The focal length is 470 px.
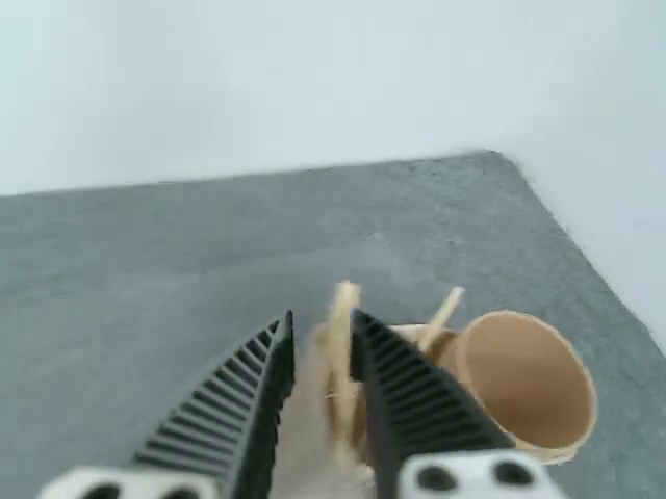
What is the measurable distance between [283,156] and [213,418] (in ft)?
1.540

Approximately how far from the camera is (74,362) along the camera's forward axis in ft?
1.106

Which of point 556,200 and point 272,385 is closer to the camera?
point 272,385

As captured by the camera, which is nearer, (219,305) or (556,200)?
(219,305)

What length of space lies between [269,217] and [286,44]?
0.163 meters

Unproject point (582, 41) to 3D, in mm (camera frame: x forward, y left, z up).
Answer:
(587, -313, 262)

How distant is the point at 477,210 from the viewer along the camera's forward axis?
23.72 inches

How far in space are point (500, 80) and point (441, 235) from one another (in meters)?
0.210

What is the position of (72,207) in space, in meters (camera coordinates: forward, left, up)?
(0.412, 0.226, 0.039)

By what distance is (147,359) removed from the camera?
0.355m

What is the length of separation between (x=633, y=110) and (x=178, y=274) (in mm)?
567

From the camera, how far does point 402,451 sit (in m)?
0.082

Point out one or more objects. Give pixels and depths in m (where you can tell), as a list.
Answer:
- paper cups (526,383): 0.288 m
- chopstick (341,304)
- pale wall (312,74): 0.459 m

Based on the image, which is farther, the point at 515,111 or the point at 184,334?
the point at 515,111

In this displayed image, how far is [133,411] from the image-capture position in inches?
13.08

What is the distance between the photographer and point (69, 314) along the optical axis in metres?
0.355

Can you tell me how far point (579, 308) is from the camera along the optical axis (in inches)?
21.96

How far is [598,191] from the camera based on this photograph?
25.04 inches
